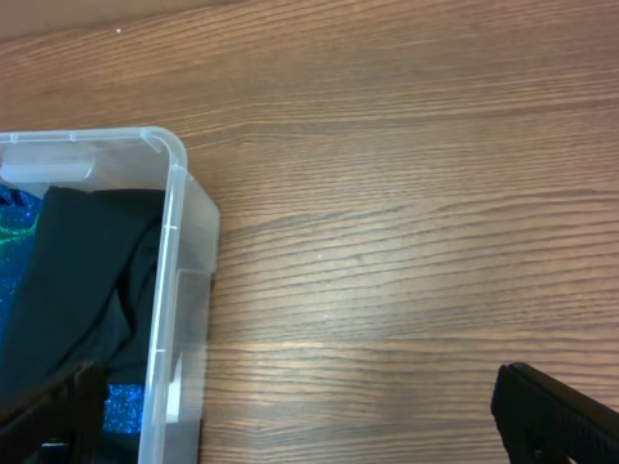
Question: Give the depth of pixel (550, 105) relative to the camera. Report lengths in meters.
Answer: 0.401

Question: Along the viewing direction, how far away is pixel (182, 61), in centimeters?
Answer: 46.3

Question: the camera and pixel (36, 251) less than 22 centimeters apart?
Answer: No.

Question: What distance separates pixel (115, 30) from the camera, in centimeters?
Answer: 48.4

